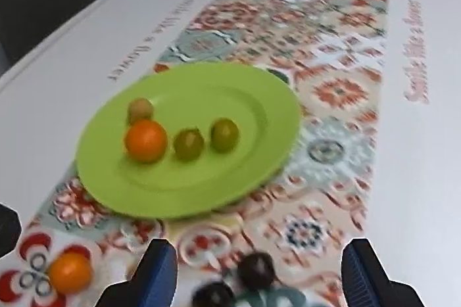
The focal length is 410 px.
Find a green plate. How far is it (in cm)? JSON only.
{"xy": [200, 93], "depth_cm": 44.2}
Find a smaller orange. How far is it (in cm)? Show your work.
Location: (145, 138)
Opposite edges: (131, 156), (161, 126)
Size in the image = √((161 - 131)² + (156 - 126)²) = 42 px
True size ≈ 3.9 cm
Depth = focal length · true size / size in the image = 410 · 3.9 / 42 = 38.1 cm
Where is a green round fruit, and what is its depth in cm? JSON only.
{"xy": [225, 132], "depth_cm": 35.6}
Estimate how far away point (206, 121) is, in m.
0.405
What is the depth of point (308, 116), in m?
0.401
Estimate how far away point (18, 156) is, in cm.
41.8
